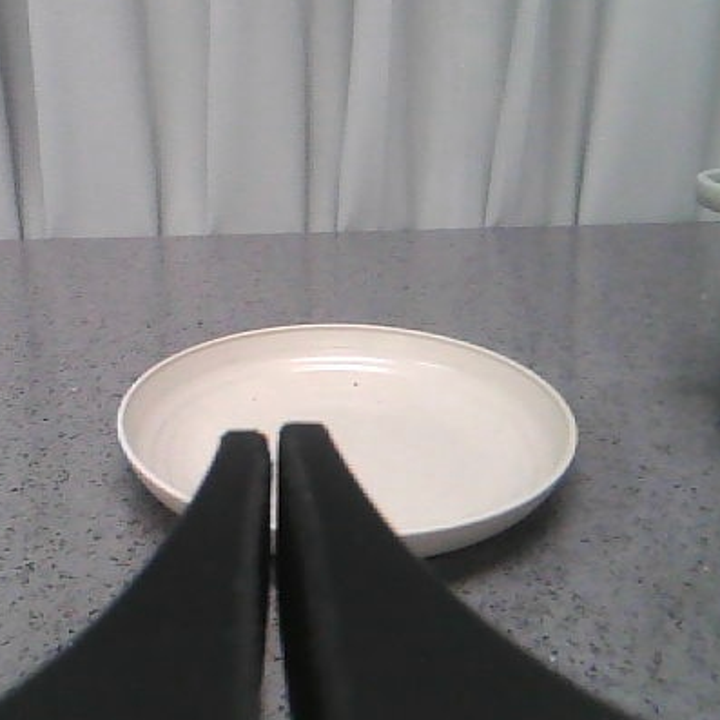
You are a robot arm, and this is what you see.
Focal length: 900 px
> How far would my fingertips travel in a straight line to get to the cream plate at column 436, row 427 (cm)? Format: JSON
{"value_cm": 32}
